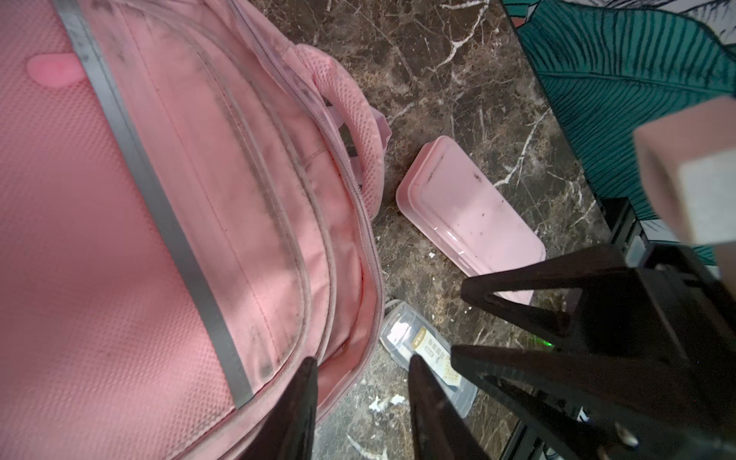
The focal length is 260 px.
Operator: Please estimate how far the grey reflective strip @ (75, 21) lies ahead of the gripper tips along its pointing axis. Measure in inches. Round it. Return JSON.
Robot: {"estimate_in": 3}
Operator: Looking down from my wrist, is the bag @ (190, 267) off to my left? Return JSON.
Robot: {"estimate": true}
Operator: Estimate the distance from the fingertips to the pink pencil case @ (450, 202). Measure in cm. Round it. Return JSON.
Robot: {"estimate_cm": 20}
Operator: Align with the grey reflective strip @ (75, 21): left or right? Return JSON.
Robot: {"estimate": "left"}
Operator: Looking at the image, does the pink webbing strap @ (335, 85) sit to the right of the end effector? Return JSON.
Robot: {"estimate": false}
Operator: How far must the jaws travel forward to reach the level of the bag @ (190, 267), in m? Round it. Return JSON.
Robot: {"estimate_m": 0.05}
